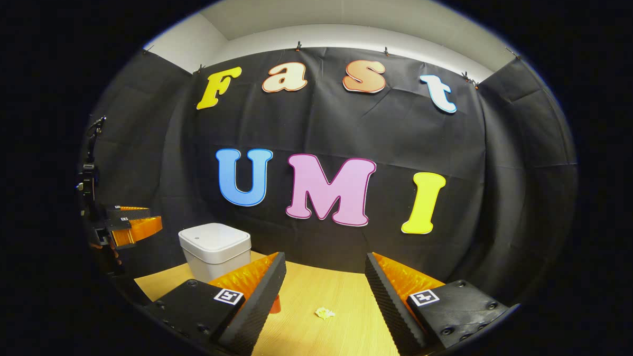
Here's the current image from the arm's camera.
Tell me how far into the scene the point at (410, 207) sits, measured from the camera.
64.7 cm.
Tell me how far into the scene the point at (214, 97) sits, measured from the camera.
78.6 cm.
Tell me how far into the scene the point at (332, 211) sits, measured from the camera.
72.9 cm.
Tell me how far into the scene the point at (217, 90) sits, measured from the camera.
78.0 cm.
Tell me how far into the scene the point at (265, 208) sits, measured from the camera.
78.8 cm.
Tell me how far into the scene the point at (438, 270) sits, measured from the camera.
61.7 cm.
